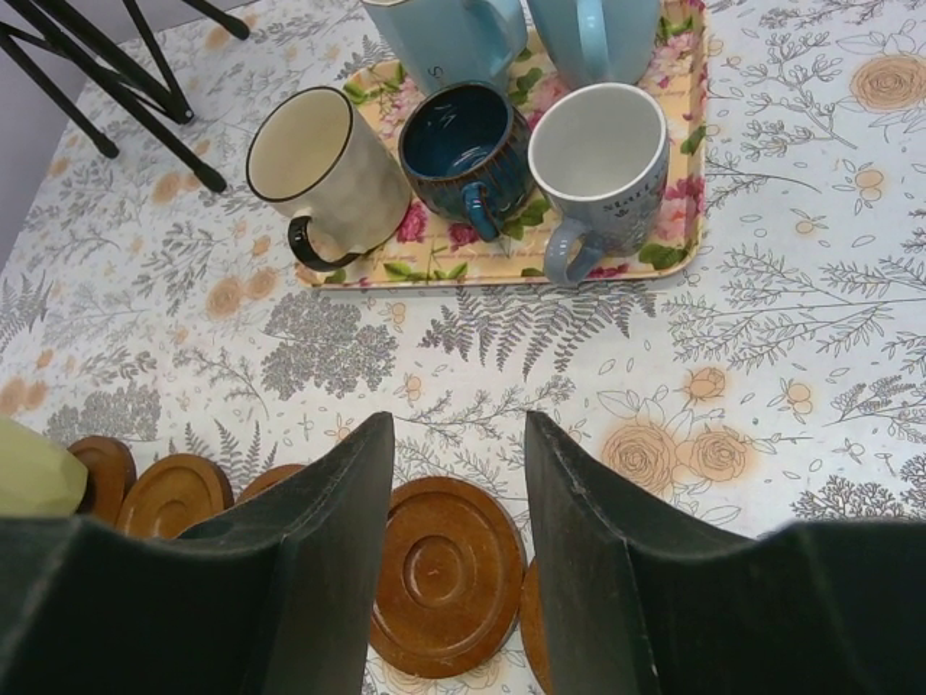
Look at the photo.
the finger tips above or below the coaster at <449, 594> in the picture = above
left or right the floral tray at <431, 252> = left
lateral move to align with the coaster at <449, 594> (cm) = left 0.7
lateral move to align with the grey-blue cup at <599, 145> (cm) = right 7.4
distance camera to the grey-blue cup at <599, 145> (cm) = 30.5
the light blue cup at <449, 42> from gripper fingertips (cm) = 30.8
